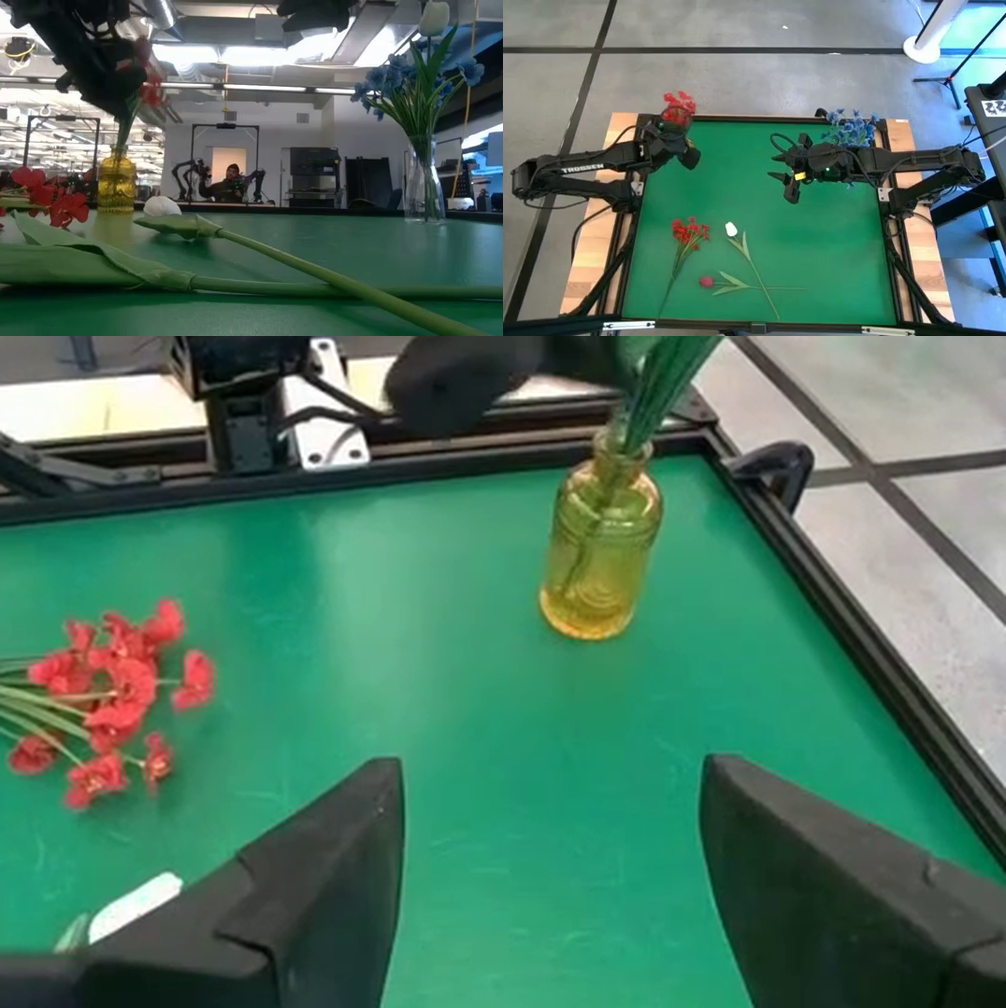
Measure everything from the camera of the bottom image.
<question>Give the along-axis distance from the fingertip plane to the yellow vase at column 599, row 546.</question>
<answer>36.9 cm</answer>
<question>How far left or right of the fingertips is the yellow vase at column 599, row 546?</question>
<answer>right by 6.8 cm</answer>
